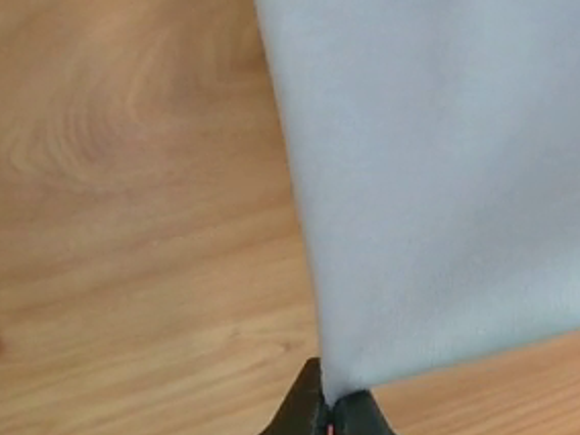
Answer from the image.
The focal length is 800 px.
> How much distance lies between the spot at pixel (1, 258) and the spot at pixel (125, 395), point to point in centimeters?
6.0 cm or so.
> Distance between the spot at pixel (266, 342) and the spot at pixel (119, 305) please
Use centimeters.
4.9 cm
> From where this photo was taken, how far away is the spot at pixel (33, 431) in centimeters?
Roughly 27.0 cm from the viewpoint.
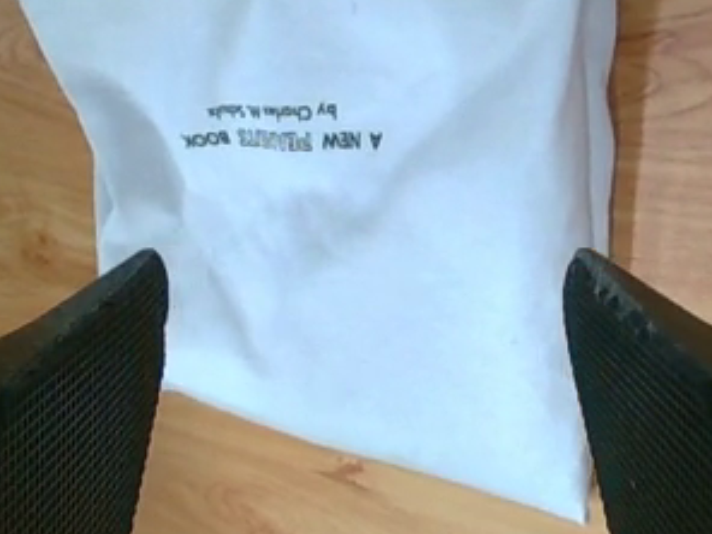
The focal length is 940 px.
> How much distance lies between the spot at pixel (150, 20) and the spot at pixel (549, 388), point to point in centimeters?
18.3 cm or so.
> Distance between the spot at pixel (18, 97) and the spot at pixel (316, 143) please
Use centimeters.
20.5 cm
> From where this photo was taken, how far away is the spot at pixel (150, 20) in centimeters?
Roughly 32.2 cm from the viewpoint.
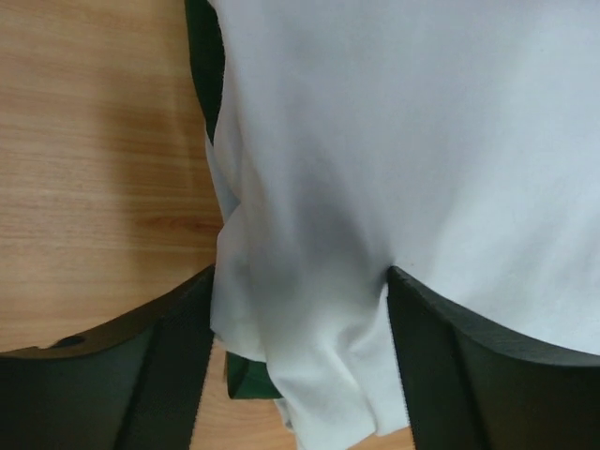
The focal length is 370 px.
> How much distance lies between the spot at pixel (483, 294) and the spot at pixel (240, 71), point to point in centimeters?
14.5 cm or so.
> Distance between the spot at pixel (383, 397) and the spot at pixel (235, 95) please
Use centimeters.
14.7 cm
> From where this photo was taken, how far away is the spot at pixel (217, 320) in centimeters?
Roughly 13.3 cm from the viewpoint.
